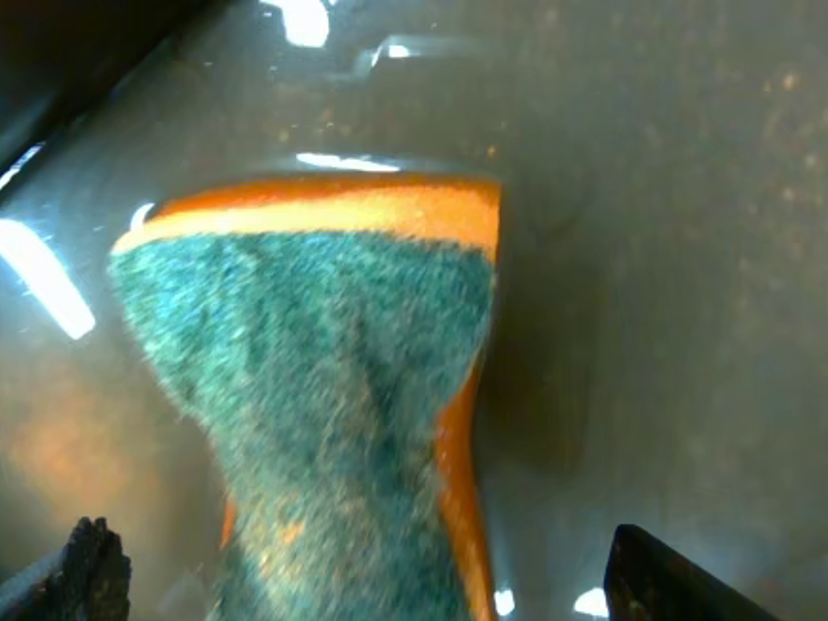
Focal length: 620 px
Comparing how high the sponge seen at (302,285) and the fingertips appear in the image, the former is higher.
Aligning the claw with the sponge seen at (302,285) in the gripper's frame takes 0.7cm to the left and 4.3cm up.
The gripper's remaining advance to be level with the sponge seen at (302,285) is 0.5cm.
